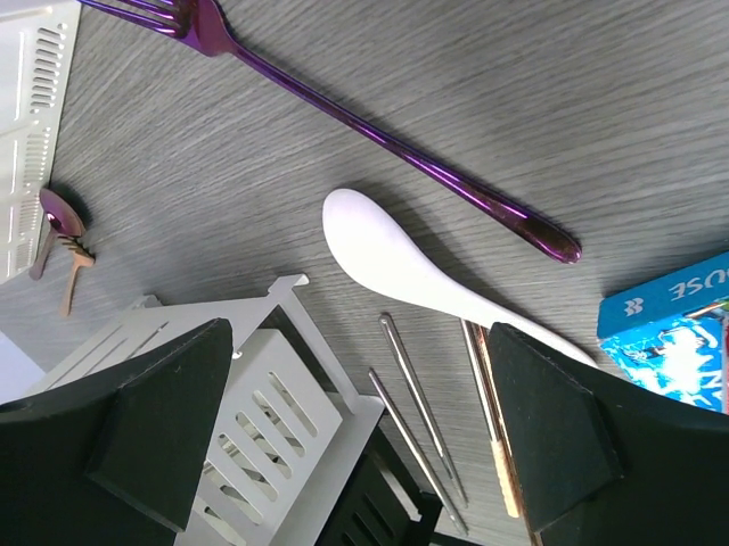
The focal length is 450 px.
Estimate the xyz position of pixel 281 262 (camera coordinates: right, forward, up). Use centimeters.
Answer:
(-4.6, 24.4, 0.6)

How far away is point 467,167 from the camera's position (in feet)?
0.53

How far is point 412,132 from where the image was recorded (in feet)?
0.53

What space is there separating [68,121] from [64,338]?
1.256 feet

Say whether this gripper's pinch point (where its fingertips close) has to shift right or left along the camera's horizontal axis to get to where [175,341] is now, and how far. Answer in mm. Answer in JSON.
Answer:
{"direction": "left", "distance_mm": 47}

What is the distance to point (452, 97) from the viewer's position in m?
0.15

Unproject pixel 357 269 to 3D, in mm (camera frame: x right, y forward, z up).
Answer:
(-4, 194, 2)

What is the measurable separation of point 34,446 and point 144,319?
0.855 feet

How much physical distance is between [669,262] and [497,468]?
0.17 m

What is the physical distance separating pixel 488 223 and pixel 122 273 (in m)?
0.30

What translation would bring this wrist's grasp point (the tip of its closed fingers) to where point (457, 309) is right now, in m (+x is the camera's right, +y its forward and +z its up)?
(0.042, 0.041, 0.002)

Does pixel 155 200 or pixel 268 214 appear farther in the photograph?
pixel 155 200

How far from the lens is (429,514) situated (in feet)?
1.08

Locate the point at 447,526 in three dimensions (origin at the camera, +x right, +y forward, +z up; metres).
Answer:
(0.066, 0.360, -0.207)

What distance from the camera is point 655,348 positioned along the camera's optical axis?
0.470 feet

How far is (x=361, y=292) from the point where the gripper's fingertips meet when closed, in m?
0.08

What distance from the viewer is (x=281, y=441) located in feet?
0.75

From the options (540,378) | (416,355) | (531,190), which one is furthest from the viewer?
(416,355)

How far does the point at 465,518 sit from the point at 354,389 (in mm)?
145

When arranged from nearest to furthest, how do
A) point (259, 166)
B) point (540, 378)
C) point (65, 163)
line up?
point (540, 378) < point (259, 166) < point (65, 163)

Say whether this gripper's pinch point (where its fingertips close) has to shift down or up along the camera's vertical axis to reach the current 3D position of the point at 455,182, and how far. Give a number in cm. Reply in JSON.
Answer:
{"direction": "up", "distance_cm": 5.1}

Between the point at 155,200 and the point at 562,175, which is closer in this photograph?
the point at 562,175

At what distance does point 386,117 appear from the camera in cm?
16.2

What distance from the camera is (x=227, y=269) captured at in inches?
10.78

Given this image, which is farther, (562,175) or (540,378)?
(562,175)

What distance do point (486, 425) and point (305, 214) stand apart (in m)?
0.15

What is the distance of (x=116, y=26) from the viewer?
0.640ft
